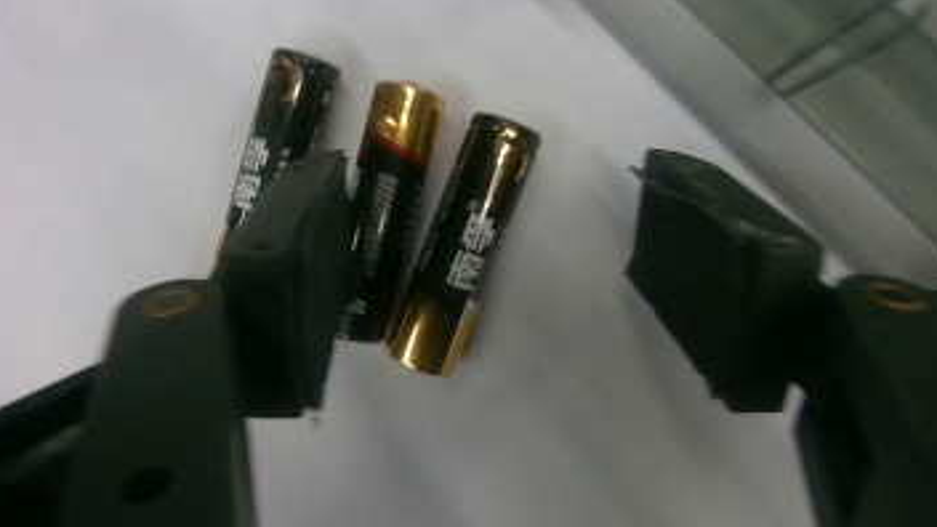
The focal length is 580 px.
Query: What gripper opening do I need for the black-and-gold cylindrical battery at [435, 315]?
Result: roughly 1.3 cm
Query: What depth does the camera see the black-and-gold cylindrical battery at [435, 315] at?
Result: About 10.9 cm from the camera.
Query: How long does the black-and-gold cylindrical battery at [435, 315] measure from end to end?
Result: About 4.9 cm, I think.
